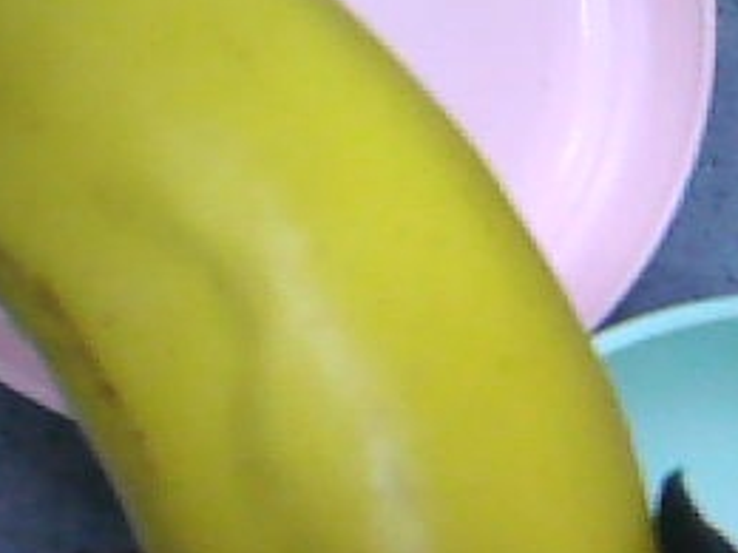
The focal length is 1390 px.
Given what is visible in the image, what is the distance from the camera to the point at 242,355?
8.7cm

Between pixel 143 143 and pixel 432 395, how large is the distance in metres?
0.024

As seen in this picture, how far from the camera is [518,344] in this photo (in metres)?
0.092

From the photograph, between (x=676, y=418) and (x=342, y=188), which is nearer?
(x=342, y=188)

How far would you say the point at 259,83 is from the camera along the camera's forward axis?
3.50 inches

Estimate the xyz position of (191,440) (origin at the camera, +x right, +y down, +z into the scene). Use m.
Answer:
(-0.011, 0.010, 0.088)

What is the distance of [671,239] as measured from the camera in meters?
0.339

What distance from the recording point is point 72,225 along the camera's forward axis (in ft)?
0.290

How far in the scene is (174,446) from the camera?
89 mm

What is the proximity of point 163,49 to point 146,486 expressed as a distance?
0.093ft

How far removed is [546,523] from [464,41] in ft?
0.794

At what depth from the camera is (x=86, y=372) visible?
9.2 centimetres

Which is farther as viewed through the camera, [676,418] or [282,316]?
[676,418]

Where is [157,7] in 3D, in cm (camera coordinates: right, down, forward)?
(-1.3, -1.7, 8.9)

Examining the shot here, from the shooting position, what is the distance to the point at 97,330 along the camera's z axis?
0.295 ft

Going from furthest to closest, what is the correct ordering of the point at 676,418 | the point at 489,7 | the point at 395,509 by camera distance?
the point at 489,7 → the point at 676,418 → the point at 395,509

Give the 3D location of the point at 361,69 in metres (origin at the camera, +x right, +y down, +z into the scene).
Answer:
(0.000, -0.014, 0.093)

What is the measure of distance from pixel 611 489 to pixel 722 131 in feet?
0.875

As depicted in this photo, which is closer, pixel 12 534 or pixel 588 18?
pixel 12 534

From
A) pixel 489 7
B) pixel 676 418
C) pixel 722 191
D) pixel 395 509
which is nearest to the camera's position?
pixel 395 509

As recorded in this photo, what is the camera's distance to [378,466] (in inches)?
3.38

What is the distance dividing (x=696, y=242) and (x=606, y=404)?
0.251 meters
